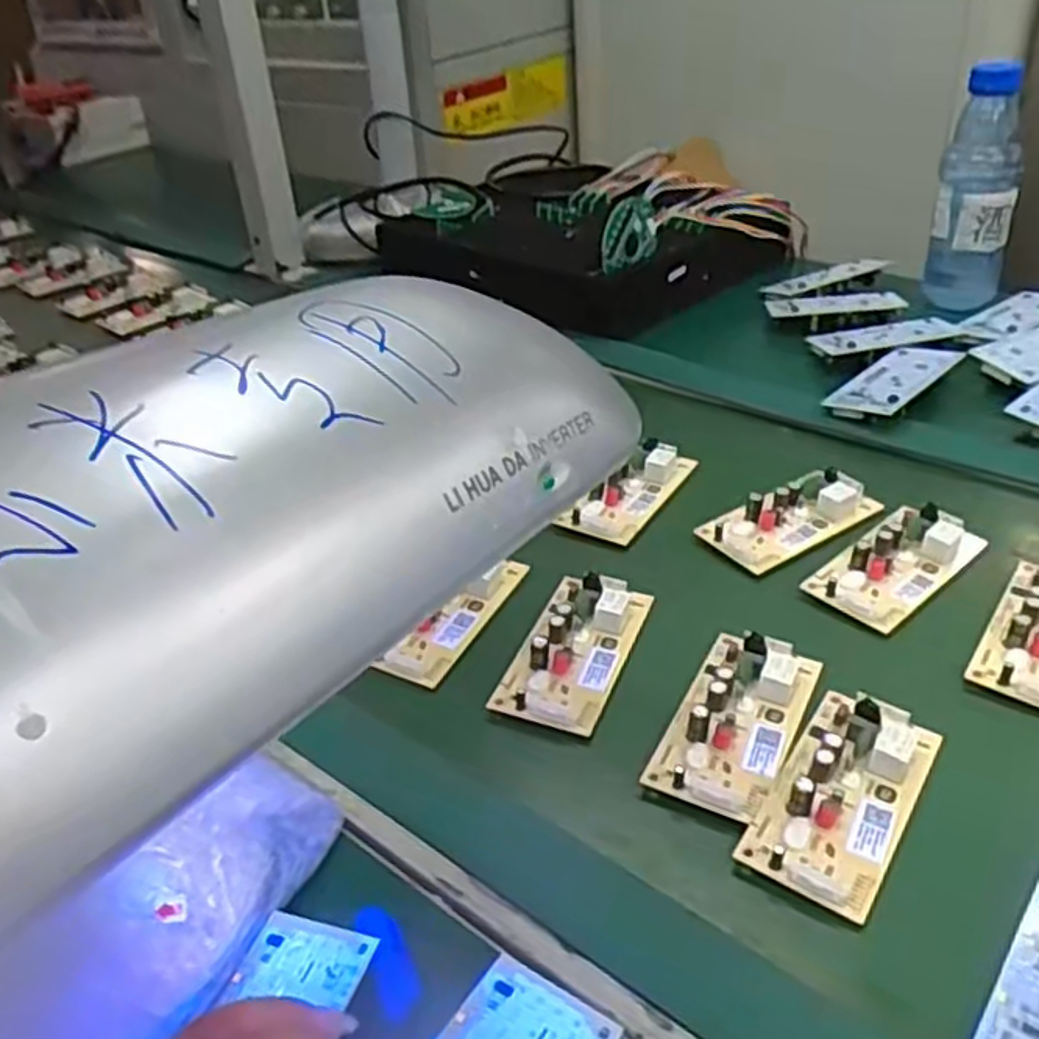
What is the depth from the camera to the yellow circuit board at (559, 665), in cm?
50.7
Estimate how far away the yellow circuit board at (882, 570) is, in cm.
54.7
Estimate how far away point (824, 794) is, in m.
0.406
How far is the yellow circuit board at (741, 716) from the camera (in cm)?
45.6
